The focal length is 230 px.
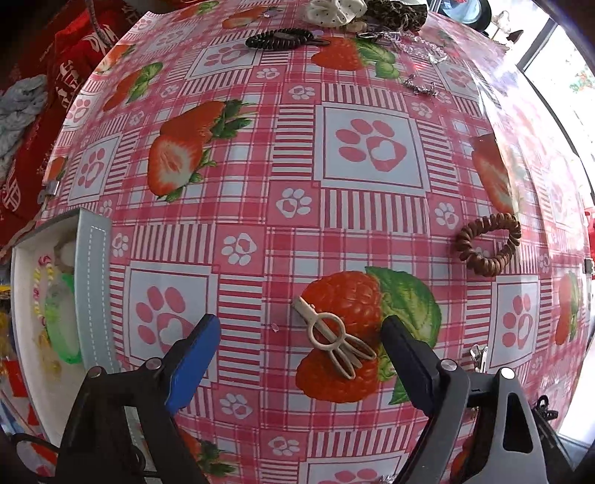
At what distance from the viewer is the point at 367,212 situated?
12.7 centimetres

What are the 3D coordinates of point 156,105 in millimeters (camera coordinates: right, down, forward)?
(-135, -140, 150)

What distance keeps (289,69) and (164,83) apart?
131 mm

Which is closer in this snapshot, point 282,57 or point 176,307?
point 176,307

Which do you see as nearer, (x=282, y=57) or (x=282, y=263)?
(x=282, y=263)

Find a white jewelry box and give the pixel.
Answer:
[92,291]

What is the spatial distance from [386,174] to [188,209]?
4.98 inches

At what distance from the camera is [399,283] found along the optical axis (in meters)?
0.12

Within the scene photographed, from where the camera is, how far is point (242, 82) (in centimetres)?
14.7

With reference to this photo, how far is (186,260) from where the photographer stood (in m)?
0.13

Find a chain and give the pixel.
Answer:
[421, 48]

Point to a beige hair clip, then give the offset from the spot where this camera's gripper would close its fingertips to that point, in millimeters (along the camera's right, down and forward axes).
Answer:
[333,337], offset (18, 9, -15)

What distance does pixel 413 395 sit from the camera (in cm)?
6.8

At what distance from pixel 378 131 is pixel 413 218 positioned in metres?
0.07

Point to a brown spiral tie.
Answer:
(487, 242)

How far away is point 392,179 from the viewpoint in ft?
0.43

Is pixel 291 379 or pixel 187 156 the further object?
pixel 187 156

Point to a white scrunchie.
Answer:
[331, 9]

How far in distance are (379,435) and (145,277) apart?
18.3cm

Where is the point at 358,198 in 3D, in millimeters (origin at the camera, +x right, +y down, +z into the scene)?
(34, -33, 129)

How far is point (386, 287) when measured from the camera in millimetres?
121

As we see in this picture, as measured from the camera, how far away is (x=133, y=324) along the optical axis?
121 mm

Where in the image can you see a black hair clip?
[282, 40]
